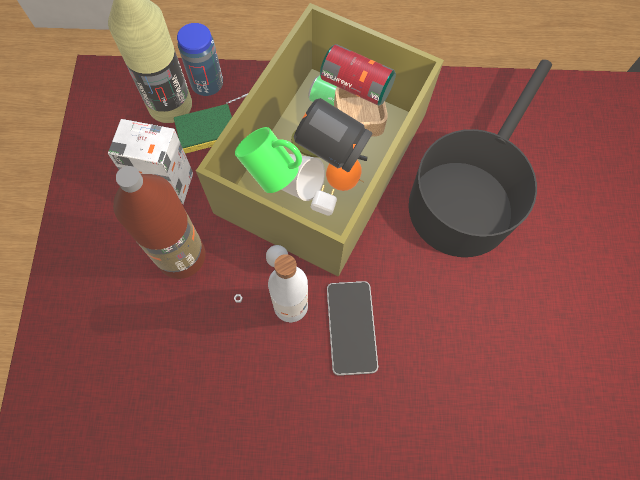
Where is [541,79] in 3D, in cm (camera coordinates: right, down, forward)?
(39.1, -28.3, 98.0)

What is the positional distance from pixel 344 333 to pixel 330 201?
230 mm

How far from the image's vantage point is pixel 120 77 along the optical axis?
44.48 inches

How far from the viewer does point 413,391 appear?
0.92 metres

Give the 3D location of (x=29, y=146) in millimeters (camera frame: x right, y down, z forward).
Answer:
(-1089, -351, 2082)

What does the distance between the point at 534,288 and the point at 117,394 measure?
0.74 meters

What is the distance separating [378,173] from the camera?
34.35 inches

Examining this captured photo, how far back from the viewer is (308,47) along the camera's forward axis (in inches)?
41.79

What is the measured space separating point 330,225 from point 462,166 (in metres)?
0.28

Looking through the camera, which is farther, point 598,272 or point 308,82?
point 308,82

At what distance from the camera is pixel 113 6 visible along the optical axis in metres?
0.85

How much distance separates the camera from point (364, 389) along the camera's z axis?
922 millimetres

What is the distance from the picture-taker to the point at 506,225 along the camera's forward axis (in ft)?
3.36

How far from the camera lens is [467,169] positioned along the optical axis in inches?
41.91

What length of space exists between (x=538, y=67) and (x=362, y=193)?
0.38 metres

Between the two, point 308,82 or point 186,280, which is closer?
point 186,280

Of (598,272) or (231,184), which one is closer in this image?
(231,184)
